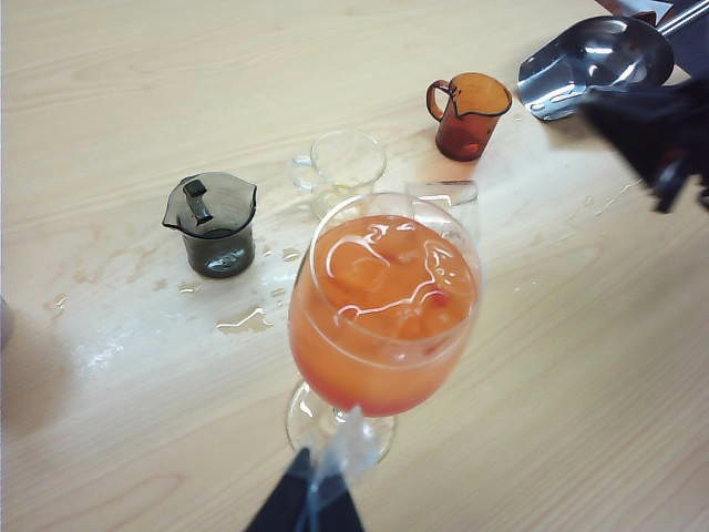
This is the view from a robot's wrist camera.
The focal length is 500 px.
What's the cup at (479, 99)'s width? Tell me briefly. Probably around 2.5 inches.
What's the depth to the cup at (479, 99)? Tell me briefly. Somewhere near 18.6 inches.
